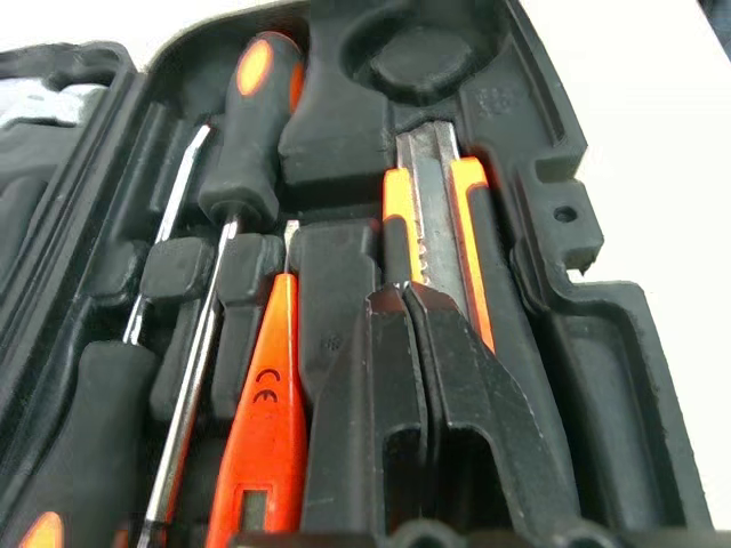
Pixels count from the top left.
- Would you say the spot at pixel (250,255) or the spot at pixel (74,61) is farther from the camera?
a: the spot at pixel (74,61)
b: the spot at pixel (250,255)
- a: the spot at pixel (74,61)
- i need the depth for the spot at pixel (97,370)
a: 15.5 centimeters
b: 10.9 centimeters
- b: 10.9 centimeters
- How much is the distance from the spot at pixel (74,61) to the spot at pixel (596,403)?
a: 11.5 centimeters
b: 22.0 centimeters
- b: 22.0 centimeters
